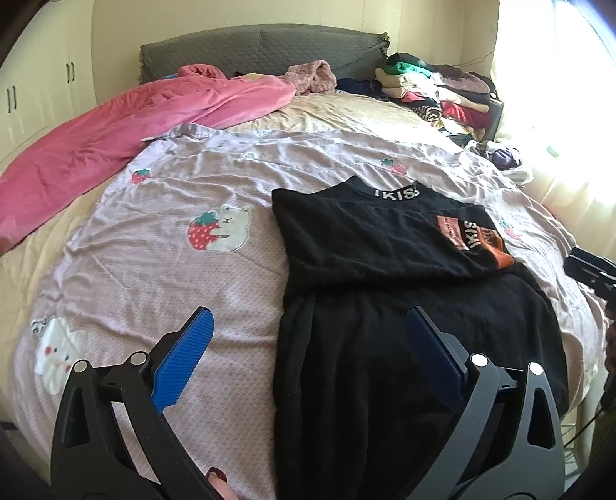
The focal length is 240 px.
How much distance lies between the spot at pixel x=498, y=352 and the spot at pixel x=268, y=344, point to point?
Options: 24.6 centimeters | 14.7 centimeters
24.6 centimeters
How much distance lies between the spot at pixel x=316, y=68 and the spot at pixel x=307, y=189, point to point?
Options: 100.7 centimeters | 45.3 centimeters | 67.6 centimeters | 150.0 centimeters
150.0 centimeters
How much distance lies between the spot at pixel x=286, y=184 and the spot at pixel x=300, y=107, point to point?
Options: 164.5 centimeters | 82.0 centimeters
82.0 centimeters
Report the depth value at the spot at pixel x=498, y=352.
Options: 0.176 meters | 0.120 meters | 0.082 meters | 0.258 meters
0.176 meters
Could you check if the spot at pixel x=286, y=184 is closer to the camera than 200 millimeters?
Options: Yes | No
No
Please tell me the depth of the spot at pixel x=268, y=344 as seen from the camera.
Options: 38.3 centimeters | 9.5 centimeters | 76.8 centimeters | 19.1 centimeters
19.1 centimeters
